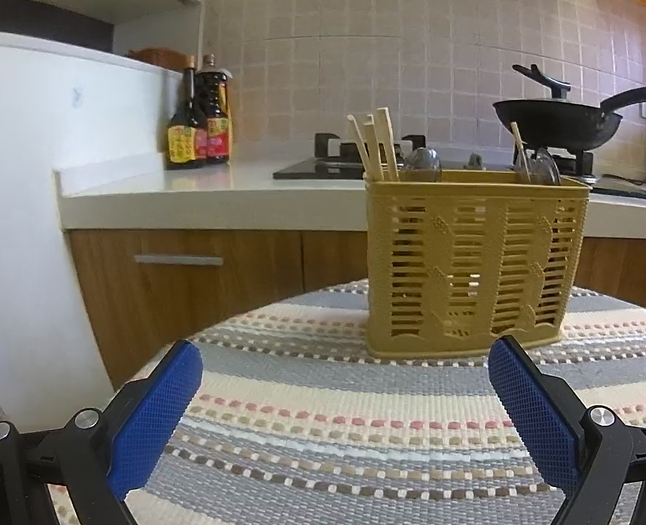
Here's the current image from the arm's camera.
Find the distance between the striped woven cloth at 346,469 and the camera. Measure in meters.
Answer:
0.189 m
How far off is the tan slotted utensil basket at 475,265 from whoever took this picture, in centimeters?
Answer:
25.4 cm
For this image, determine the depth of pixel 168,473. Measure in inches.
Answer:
7.2 in
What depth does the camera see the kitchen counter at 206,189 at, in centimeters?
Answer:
43.4 cm
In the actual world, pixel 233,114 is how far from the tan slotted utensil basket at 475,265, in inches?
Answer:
35.9 in
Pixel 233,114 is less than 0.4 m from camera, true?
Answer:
no
